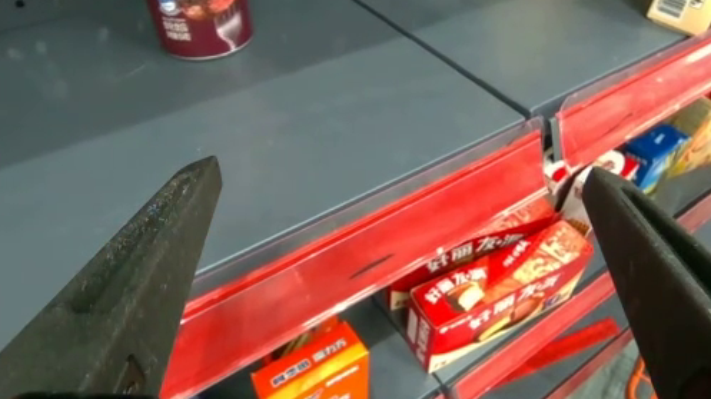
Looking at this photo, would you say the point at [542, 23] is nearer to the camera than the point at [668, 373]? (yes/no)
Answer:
No.
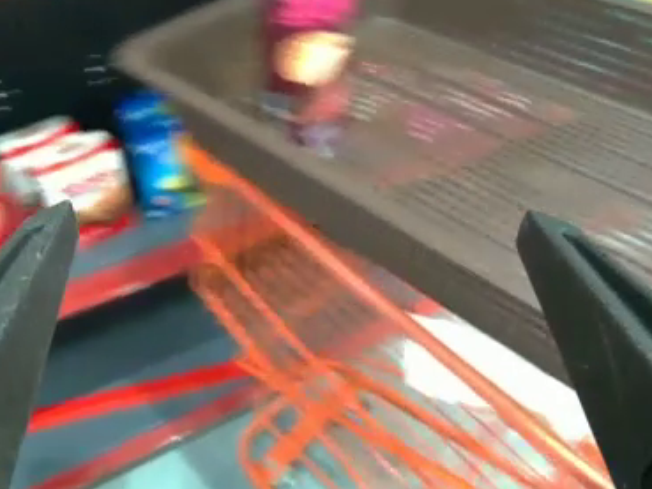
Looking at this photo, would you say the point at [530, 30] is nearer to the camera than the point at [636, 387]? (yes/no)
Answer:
No.
